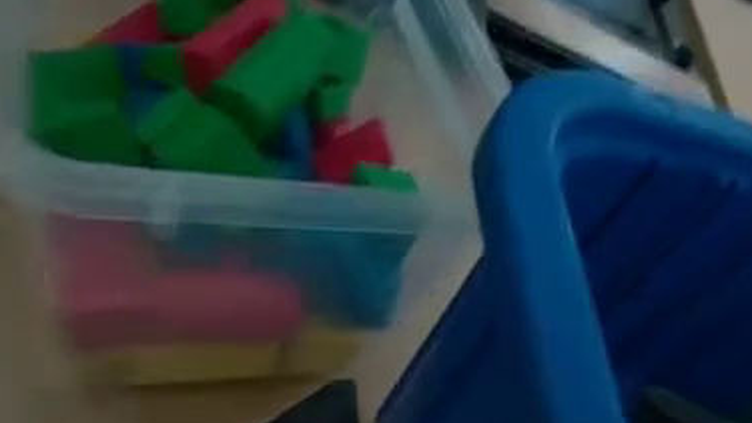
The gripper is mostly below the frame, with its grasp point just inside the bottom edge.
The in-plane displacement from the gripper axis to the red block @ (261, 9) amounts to 0.088 meters to the left and 0.075 meters up.
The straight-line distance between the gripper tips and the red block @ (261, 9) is 0.254 meters.
